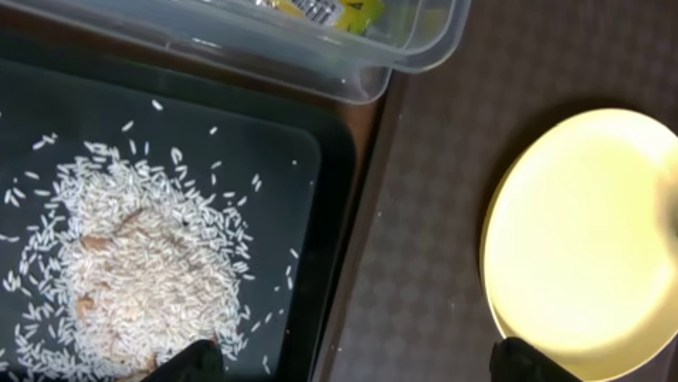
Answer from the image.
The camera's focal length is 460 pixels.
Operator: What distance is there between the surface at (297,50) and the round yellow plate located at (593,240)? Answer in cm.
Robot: 24.3
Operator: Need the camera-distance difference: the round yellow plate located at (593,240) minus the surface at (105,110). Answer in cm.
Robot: 8.0
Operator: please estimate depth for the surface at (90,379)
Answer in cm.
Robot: 25.1
